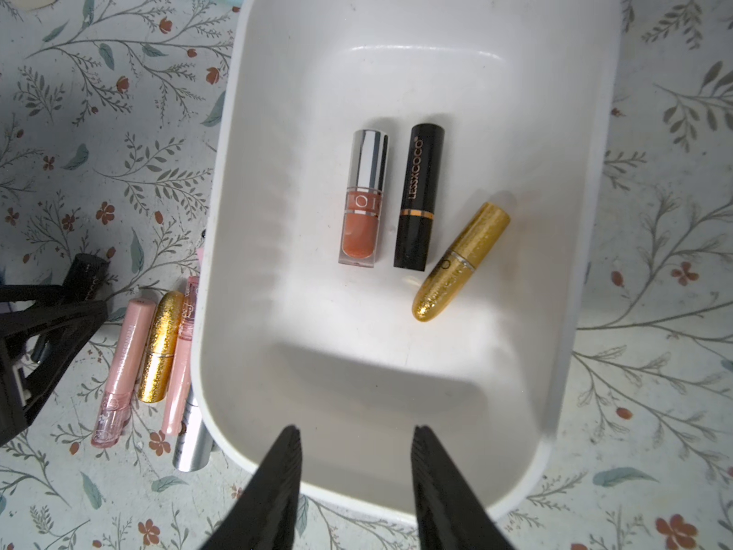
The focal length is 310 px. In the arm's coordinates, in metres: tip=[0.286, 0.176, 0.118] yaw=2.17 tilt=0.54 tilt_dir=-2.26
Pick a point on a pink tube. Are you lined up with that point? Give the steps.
Pink tube: at (180, 379)
Going straight down, the gripper lands at: (391, 362)
Offset right in the image ≈ -0.147 m
Offset up in the image ≈ -0.016 m
Image right, in the arm's axes = (cos(yaw), sin(yaw)) = (cos(2.17), sin(2.17)) = (-0.564, 0.826)
Image up, in the arm's axes = (-sin(yaw), cos(yaw)) = (-0.826, -0.564)
Move = offset right * image right + offset up * image up = -0.147 * (-0.564, 0.826) + (-0.016) * (-0.826, -0.564) = (0.096, -0.112) m
New position = tip + move = (0.286, 0.176) + (0.096, -0.112) = (0.382, 0.064) m
Distance to move = sqrt(0.096^2 + (-0.112)^2) = 0.148 m
Lined up (within 0.02 m)? 0.148 >= 0.02, so no
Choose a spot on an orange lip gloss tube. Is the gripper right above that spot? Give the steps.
Orange lip gloss tube: at (369, 140)
Going straight down, the gripper lands at: (391, 362)
Offset right in the image ≈ -0.010 m
Offset up in the image ≈ 0.125 m
Image right, in the arm's axes = (cos(yaw), sin(yaw)) = (cos(2.17), sin(2.17)) = (-0.564, 0.826)
Image up, in the arm's axes = (-sin(yaw), cos(yaw)) = (-0.826, -0.564)
Move = offset right * image right + offset up * image up = -0.010 * (-0.564, 0.826) + 0.125 * (-0.826, -0.564) = (-0.098, -0.079) m
New position = tip + move = (0.286, 0.176) + (-0.098, -0.079) = (0.188, 0.097) m
Distance to move = sqrt((-0.098)^2 + (-0.079)^2) = 0.126 m
Lined up (within 0.02 m)? 0.126 >= 0.02, so no
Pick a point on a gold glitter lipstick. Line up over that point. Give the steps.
Gold glitter lipstick: at (165, 327)
Going straight down, the gripper lands at: (391, 362)
Offset right in the image ≈ -0.158 m
Offset up in the image ≈ 0.018 m
Image right, in the arm's axes = (cos(yaw), sin(yaw)) = (cos(2.17), sin(2.17)) = (-0.564, 0.826)
Image up, in the arm's axes = (-sin(yaw), cos(yaw)) = (-0.826, -0.564)
Move = offset right * image right + offset up * image up = -0.158 * (-0.564, 0.826) + 0.018 * (-0.826, -0.564) = (0.074, -0.141) m
New position = tip + move = (0.286, 0.176) + (0.074, -0.141) = (0.360, 0.035) m
Distance to move = sqrt(0.074^2 + (-0.141)^2) = 0.159 m
Lined up before the move (within 0.02 m)? 0.159 >= 0.02, so no
